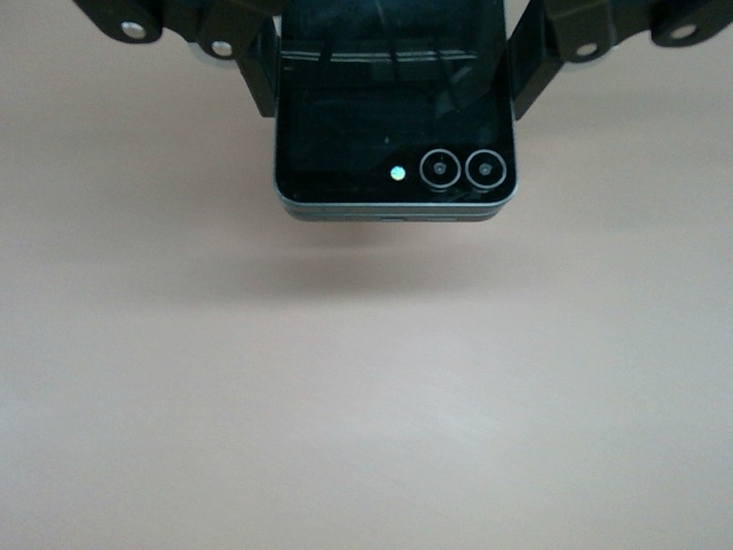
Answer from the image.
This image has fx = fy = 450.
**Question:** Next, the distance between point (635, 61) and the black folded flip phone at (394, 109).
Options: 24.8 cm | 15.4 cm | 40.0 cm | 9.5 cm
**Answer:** 24.8 cm

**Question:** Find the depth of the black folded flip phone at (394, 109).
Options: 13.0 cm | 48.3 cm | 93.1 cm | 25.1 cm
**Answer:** 13.0 cm

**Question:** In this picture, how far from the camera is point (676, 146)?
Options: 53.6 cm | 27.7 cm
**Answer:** 27.7 cm

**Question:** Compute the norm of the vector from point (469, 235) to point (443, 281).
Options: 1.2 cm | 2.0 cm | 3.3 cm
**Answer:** 3.3 cm

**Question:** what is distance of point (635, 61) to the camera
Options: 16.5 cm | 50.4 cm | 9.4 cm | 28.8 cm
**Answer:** 28.8 cm

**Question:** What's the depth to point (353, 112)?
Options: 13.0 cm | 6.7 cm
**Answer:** 13.0 cm

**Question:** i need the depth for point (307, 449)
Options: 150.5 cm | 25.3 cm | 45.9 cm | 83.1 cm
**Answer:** 25.3 cm

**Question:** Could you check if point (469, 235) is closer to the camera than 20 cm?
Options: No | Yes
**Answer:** No

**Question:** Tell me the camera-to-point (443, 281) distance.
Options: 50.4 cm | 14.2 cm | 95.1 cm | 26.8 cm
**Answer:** 26.8 cm

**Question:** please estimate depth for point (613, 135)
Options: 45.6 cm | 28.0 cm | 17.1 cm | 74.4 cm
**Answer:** 28.0 cm

